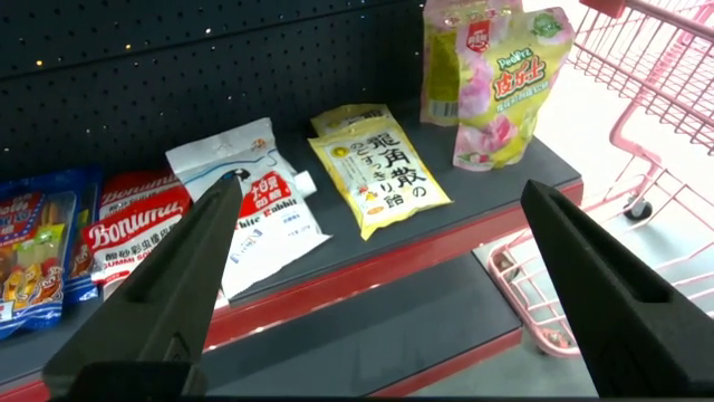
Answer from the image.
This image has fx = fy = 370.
(1) Depth ordering question: the point at 157,203 in front of the point at 427,321 relative to the camera? Yes or no?
Solution: Yes
(2) Depth ordering question: the point at 373,313 in front of the candy bags @ 379,168 relative to the camera? Yes or no?
Solution: No
(3) Depth ordering question: the point at 368,379 in front of the point at 163,84 relative to the camera? Yes or no?
Solution: No
(4) Depth ordering question: the point at 94,192 in front of the point at 123,247 relative to the camera? Yes or no?
Solution: No
(5) Compute the norm of the vector from the candy bags @ 379,168 to the point at 123,247. Use cm. Number only.
Solution: 32.1
